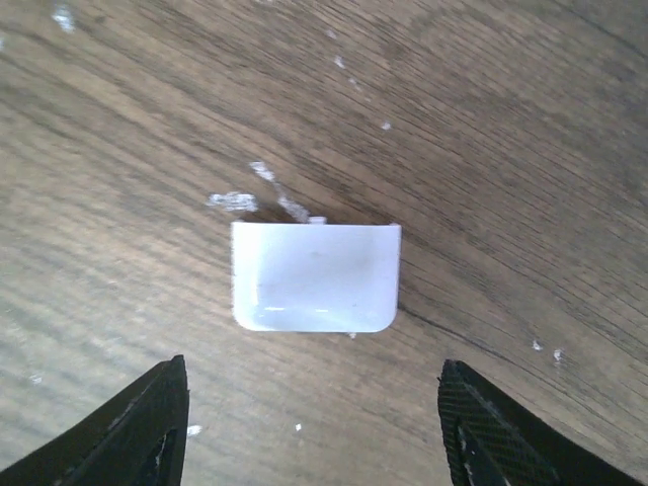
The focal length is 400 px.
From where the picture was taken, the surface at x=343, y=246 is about 5 inches away.
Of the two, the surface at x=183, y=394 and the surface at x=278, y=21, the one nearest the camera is the surface at x=183, y=394.
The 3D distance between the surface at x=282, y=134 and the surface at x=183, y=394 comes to 3 inches.
